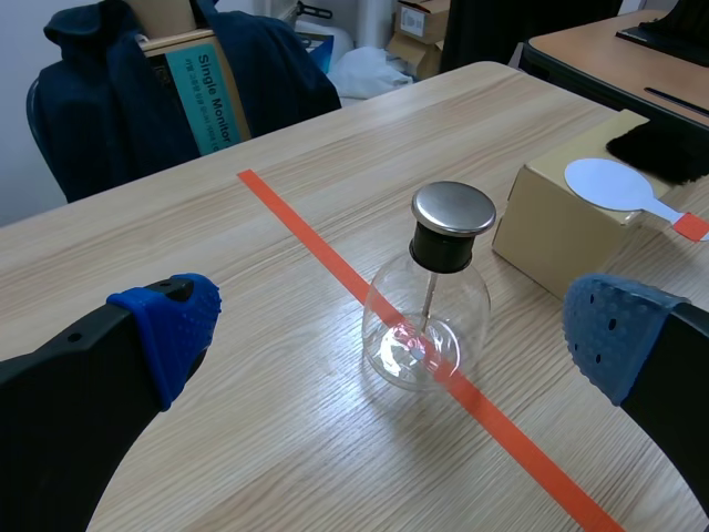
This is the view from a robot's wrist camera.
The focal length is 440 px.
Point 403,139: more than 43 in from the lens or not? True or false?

false

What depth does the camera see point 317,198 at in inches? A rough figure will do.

about 20 in

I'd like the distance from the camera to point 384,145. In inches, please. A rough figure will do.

about 23 in

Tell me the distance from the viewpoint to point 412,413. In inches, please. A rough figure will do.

about 13 in

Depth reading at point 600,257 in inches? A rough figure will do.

about 14 in

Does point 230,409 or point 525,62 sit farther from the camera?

point 525,62

